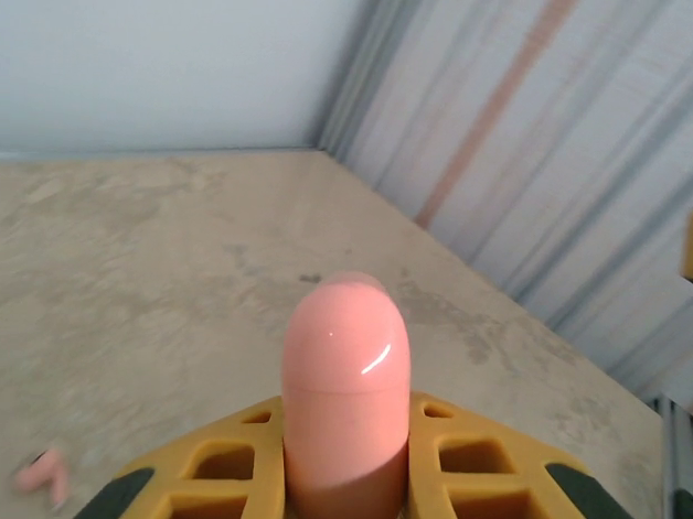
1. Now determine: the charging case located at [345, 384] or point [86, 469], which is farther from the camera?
point [86, 469]
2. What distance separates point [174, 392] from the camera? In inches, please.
12.7in
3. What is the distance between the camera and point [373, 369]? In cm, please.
6.4cm
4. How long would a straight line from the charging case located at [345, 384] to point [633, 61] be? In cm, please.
73.6cm
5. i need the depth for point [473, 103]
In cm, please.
73.5cm
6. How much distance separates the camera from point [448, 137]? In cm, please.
77.2cm
